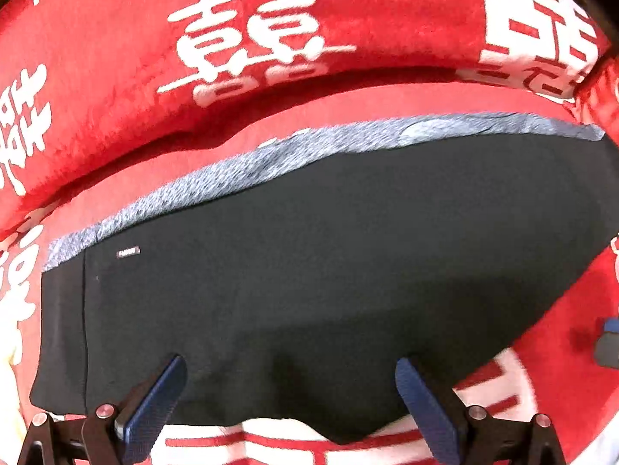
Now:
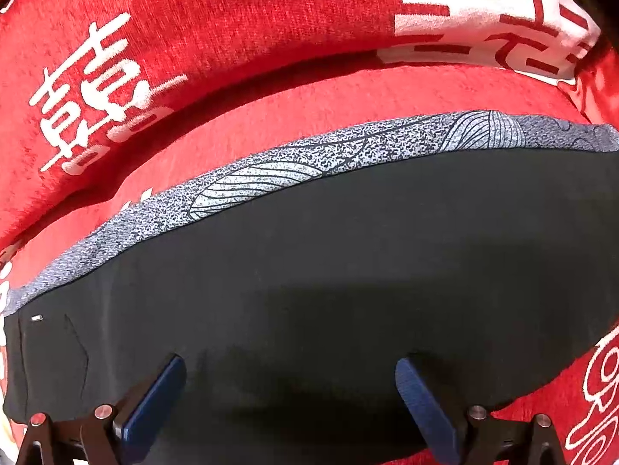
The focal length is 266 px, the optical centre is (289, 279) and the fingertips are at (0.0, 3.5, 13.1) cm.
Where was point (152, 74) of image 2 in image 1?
[329, 35]
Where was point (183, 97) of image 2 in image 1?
[343, 64]
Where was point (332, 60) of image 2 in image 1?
[437, 71]
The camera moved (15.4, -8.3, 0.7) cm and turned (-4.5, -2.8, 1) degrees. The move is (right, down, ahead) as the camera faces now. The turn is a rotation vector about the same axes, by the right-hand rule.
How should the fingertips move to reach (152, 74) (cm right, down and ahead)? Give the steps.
Same point in image 1: (329, 35)
Lens distortion: too large to triangulate
Depth: about 14.6 cm
Right of the camera: about -11.1 cm
Down from the camera: about -16.7 cm
Offset = (right, down, depth) - fingertips = (-11.1, -16.7, 14.6) - (0.0, 3.5, 13.1) = (-11.1, -20.2, 1.5) cm
If I closed now, would that point be between the fingertips? no
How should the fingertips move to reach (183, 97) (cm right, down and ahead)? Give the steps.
Same point in image 1: (343, 64)
Lens distortion: too large to triangulate
Depth: about 17.8 cm
Right of the camera: about -9.2 cm
Down from the camera: about -15.8 cm
Offset = (right, down, depth) - fingertips = (-9.2, -15.8, 17.8) - (0.0, 3.5, 13.1) = (-9.2, -19.3, 4.7) cm
If I closed now, would that point be between the fingertips? no
